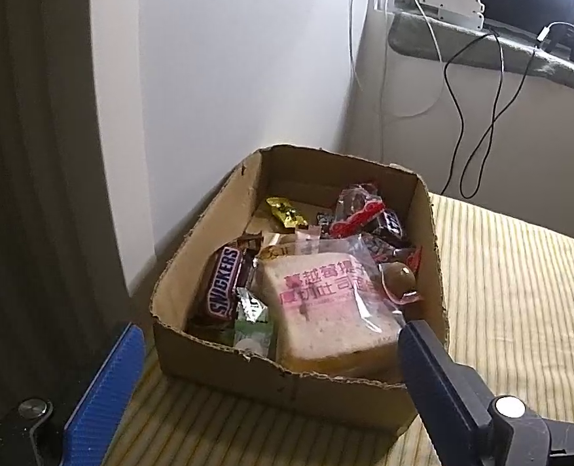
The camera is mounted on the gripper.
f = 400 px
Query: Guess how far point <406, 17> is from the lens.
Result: The depth of point <406, 17> is 0.648 m.
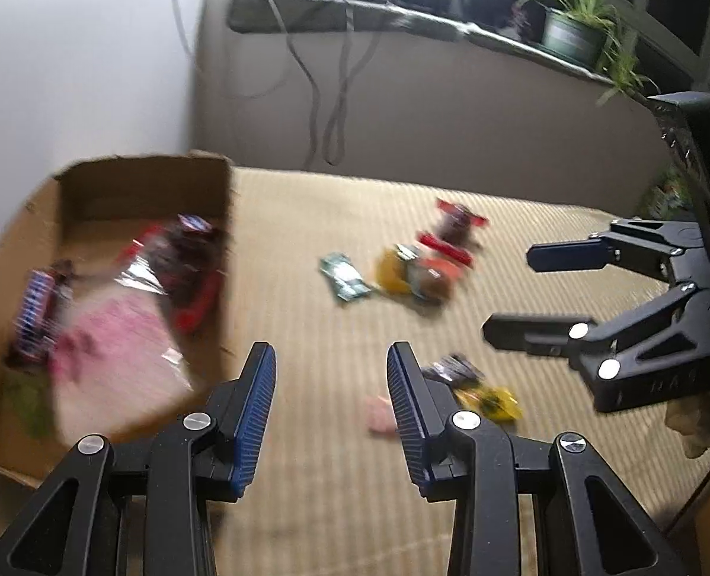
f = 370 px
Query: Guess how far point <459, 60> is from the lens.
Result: The depth of point <459, 60> is 0.558 m.
